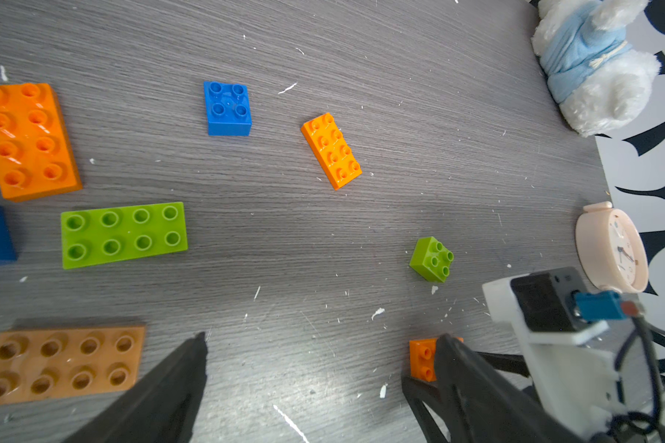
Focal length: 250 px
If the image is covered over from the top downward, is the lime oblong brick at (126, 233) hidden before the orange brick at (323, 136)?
No

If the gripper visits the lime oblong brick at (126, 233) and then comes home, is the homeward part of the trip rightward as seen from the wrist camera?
Yes

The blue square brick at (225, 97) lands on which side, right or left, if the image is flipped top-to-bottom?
Left

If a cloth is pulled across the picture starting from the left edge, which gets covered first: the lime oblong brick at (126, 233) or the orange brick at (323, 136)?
The lime oblong brick

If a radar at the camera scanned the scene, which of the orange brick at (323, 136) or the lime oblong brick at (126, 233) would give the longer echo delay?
The orange brick

